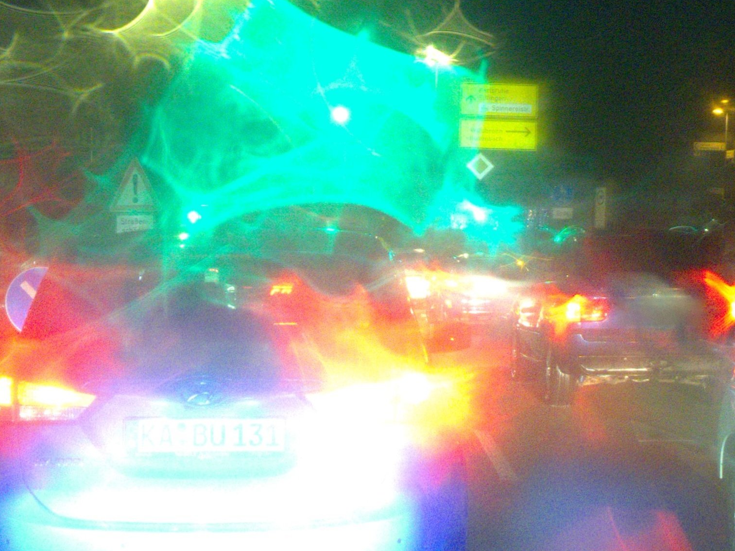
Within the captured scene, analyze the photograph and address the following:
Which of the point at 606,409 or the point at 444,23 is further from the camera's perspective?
the point at 444,23

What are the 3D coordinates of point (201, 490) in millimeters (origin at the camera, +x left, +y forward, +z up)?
(522, 5248, -671)

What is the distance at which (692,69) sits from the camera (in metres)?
47.3

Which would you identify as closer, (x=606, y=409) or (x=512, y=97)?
(x=606, y=409)

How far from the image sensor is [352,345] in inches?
210

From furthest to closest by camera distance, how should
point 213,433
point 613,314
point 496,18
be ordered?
1. point 496,18
2. point 613,314
3. point 213,433

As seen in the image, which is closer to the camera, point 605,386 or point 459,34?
point 605,386

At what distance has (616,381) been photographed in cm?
1514

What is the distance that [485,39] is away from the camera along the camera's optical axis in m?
48.1

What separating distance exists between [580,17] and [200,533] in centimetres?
4382

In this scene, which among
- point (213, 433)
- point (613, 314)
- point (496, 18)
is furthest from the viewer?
point (496, 18)

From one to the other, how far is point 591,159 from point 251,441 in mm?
39794

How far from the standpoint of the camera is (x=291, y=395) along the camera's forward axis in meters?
5.32

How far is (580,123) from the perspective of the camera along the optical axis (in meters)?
48.2

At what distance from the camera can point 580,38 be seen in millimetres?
47940

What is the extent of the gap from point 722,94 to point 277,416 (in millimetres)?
42842

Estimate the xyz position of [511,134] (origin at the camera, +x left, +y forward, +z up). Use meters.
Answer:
(-4.19, 48.24, 4.07)

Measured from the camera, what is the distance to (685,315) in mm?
15150

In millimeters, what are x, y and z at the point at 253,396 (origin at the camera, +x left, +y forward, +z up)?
(363, 5319, -383)

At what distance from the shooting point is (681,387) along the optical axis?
49.4ft

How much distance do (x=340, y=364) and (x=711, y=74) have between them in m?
44.0

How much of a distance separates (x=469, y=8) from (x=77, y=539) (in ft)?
143

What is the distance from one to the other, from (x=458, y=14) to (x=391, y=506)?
43613 millimetres
